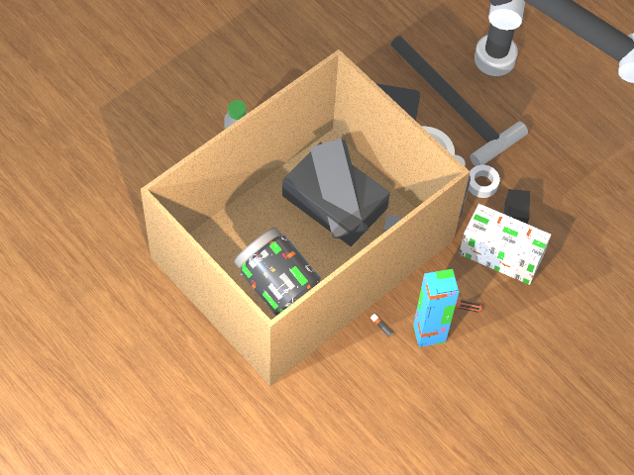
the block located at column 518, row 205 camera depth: 2.36m.
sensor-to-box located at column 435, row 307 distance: 2.16m.
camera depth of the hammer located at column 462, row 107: 2.47m.
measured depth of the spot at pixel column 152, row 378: 2.24m.
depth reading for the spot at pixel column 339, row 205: 2.33m.
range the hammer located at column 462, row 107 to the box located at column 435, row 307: 0.46m.
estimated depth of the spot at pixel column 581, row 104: 2.51m.
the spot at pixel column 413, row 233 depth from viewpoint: 2.20m.
